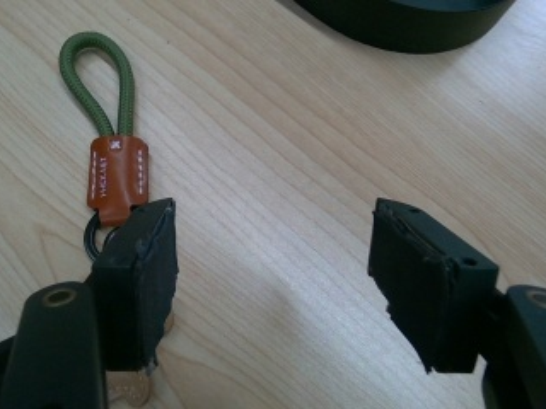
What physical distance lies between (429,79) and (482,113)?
33mm

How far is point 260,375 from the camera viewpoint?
0.147 m

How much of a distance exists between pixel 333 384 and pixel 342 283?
0.040 m

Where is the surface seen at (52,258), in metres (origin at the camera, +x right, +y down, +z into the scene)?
(-0.093, 0.023, 0.148)

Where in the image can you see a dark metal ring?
(91,234)

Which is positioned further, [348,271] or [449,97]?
[449,97]

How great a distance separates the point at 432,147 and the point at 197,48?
0.133 m

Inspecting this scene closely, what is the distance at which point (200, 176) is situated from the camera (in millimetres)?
171

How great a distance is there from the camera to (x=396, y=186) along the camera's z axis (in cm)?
18.5

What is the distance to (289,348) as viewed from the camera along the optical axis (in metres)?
0.152

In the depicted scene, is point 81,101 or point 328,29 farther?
point 328,29

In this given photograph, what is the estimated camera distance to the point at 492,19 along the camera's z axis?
211 mm

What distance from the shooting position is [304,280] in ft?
0.533

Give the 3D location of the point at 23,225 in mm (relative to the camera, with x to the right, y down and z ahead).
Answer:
(-108, 9, 151)

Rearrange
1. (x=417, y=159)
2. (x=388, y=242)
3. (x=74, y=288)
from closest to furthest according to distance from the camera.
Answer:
(x=74, y=288), (x=388, y=242), (x=417, y=159)

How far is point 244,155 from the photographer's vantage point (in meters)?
0.178

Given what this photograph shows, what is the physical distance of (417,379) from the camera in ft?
0.513

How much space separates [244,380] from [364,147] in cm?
12.1
